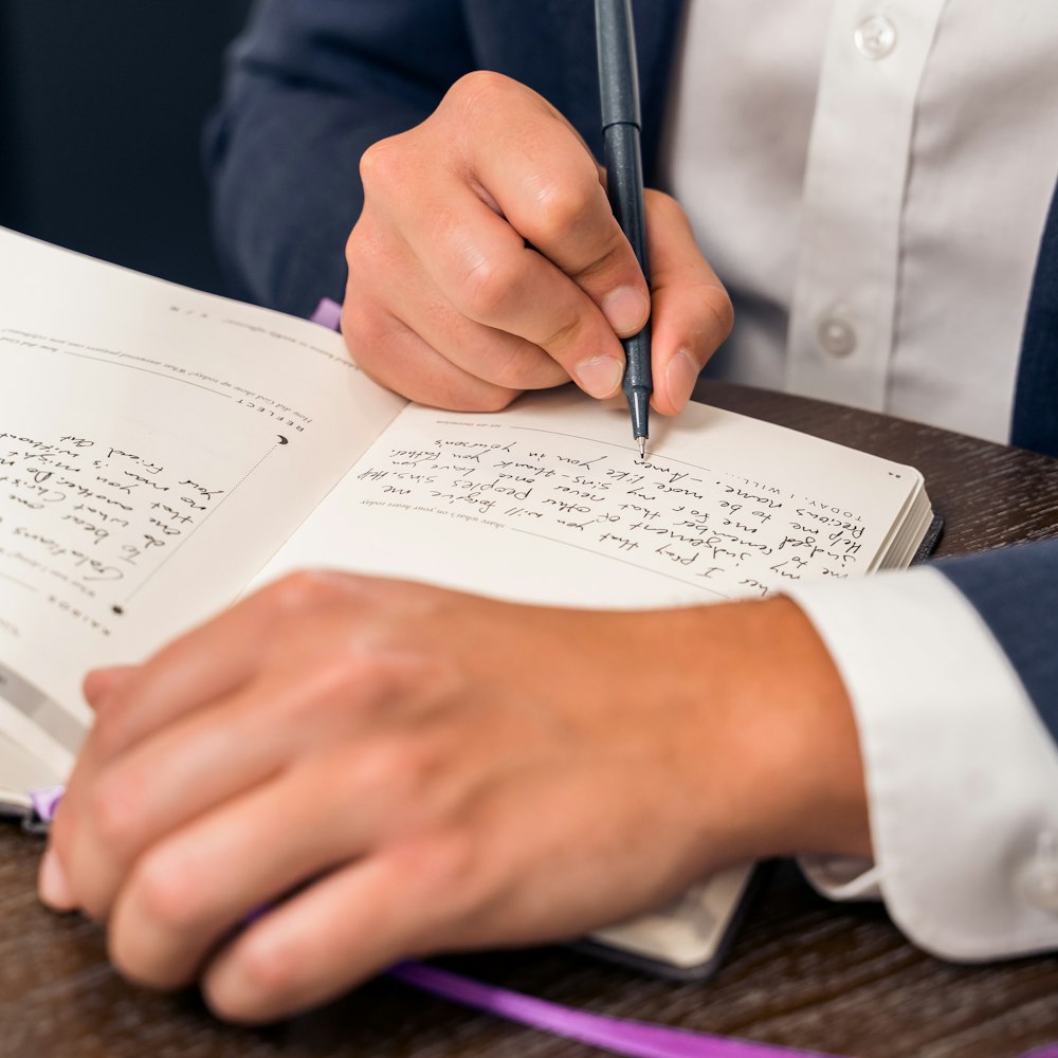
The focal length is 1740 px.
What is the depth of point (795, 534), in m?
0.282
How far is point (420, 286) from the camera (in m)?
0.321
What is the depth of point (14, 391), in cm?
30.5
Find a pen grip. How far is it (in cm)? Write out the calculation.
Position in the image: (635, 234)
Opposite edges: (622, 124), (648, 395)
Apparent size = sqrt((648 - 622)^2 + (395 - 124)^2) = 272 px
Physical size ≈ 5.0 cm
Depth = focal length * physical size / apparent size = 1740 * 5.0 / 272 = 32.0 cm
